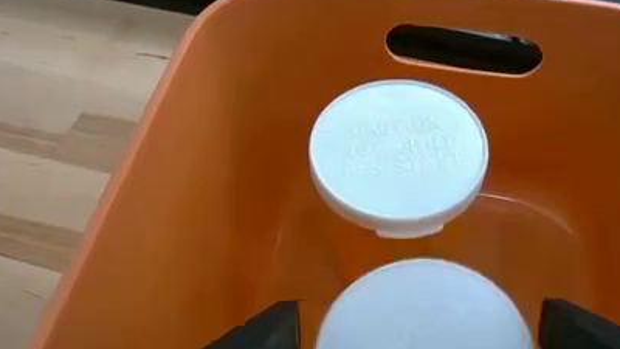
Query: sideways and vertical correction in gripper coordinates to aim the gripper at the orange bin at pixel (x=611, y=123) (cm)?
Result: Right: 6.5 centimeters and up: 3.2 centimeters.
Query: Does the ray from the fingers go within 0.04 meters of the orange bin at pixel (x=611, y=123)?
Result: No.
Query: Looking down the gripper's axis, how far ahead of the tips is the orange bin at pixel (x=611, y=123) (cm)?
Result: Around 7.2 centimeters.
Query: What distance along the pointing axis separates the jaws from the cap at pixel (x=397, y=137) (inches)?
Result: Around 2.0 inches.
